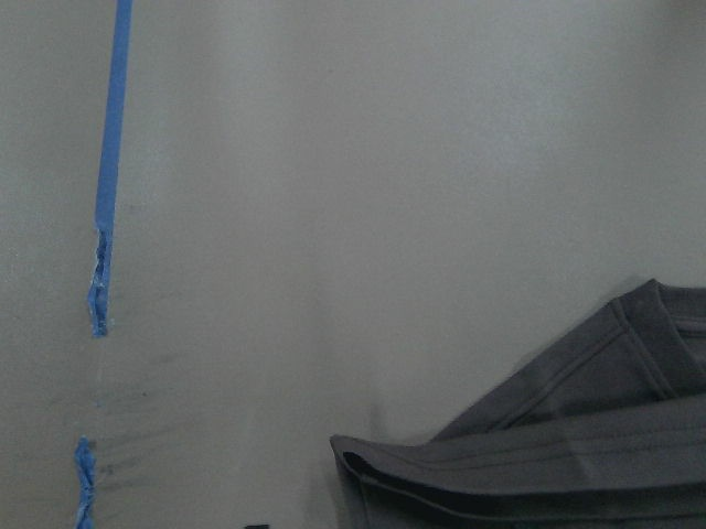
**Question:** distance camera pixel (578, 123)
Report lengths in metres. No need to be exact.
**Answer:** About 0.28 metres

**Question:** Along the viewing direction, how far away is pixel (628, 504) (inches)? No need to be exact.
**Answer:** About 8 inches

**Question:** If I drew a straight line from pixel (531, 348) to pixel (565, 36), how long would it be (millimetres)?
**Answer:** About 187 millimetres

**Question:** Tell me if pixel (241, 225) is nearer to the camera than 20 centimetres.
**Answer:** No

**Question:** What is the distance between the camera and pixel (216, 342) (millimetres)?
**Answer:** About 241 millimetres

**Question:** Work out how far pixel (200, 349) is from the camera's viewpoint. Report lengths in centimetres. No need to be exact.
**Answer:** About 24 centimetres

